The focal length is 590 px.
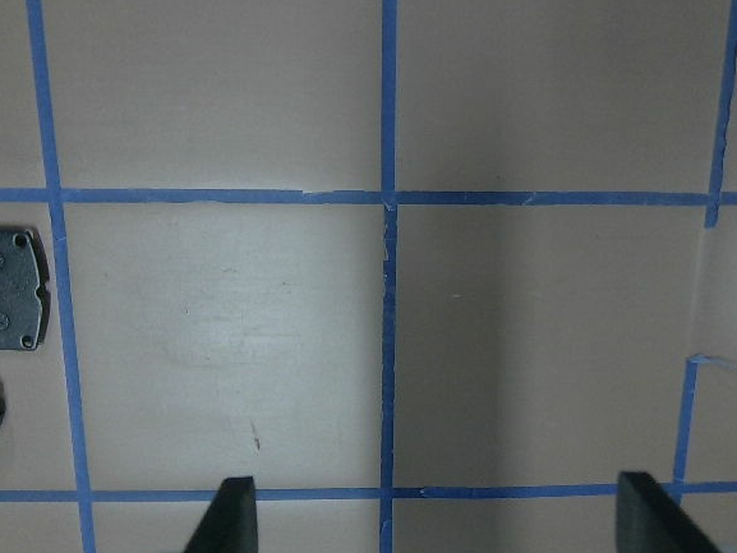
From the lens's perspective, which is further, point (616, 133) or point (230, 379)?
point (230, 379)

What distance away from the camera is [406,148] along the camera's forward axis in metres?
0.425

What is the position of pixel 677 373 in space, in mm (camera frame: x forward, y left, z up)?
(464, -247, -78)

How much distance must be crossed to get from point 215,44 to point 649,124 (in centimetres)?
31.4

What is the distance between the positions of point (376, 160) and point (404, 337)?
0.136 m

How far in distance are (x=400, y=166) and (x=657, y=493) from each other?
328 mm

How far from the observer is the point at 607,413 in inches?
18.52

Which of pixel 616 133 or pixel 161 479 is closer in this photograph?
pixel 616 133

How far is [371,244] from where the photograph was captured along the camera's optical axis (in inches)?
17.33

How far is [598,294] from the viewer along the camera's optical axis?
449 mm

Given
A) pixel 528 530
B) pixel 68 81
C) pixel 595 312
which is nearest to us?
pixel 68 81

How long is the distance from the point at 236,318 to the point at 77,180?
150 mm

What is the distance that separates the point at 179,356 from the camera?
0.458 m

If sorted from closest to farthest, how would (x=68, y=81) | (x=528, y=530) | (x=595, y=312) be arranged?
1. (x=68, y=81)
2. (x=595, y=312)
3. (x=528, y=530)

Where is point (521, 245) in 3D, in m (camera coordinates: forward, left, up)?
(0.441, -0.115, 0.023)

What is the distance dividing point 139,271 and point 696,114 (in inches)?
16.71

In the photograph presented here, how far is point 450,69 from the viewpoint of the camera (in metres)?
0.414

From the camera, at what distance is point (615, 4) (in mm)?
404

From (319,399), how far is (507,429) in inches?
6.01

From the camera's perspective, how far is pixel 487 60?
1.353ft

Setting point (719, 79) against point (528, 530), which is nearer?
point (719, 79)

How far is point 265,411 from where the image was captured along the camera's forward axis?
0.468m

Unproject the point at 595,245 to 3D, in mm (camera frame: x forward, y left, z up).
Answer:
(441, -172, 23)
